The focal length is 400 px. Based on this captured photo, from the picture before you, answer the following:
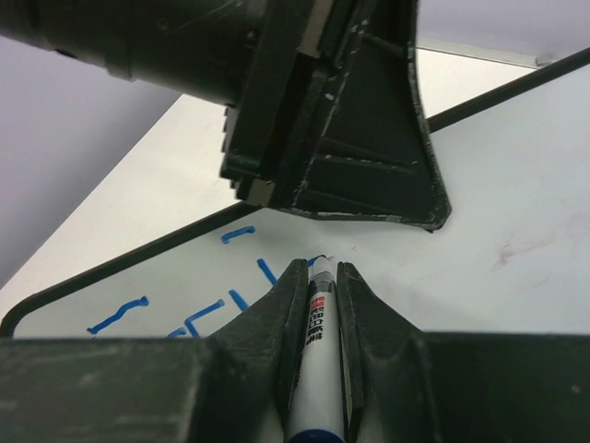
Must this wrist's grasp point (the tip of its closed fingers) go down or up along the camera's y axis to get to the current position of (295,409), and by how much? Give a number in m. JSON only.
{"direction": "down", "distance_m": 0.018}

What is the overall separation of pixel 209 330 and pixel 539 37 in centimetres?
55.6

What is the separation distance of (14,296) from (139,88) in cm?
35.7

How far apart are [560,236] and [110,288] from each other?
213 millimetres

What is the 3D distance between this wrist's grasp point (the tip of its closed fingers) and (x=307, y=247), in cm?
3.2

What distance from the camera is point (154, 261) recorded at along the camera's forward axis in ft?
0.597

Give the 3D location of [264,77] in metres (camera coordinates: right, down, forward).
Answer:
(-0.008, -0.040, 0.111)

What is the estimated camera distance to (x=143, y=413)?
0.031m

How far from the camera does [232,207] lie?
0.574 feet

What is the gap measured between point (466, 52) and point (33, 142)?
2.051ft

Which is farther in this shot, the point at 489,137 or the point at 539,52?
the point at 539,52

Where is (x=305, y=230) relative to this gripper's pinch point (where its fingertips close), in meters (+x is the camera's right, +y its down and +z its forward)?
(-0.005, -0.014, 0.029)

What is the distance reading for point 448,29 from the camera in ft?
1.858

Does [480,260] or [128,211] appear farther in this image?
[128,211]

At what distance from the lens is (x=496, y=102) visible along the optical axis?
0.161m

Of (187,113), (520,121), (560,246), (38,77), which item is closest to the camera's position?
(520,121)

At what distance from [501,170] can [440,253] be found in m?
0.046

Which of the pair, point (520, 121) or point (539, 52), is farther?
point (539, 52)

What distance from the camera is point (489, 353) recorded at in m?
0.031

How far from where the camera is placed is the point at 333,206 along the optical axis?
0.486 feet

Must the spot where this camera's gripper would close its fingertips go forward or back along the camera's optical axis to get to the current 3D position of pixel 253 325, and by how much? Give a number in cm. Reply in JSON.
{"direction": "back", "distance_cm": 6.3}

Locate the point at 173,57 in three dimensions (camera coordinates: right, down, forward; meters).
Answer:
(-0.034, -0.047, 0.117)

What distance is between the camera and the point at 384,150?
14.7 cm

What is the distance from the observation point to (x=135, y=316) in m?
0.189

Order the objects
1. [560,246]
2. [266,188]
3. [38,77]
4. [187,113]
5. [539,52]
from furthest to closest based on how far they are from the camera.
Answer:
[187,113] > [38,77] > [539,52] > [560,246] > [266,188]

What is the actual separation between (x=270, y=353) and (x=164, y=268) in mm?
127

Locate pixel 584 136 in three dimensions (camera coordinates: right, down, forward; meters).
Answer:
(0.130, -0.038, 0.167)
